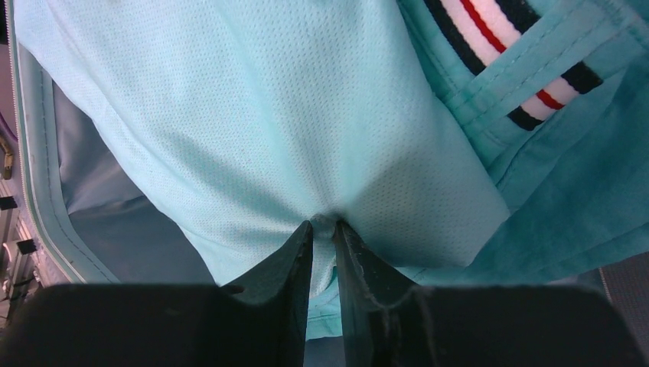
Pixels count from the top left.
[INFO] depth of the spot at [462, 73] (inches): 3.3
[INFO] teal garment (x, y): [582, 191]
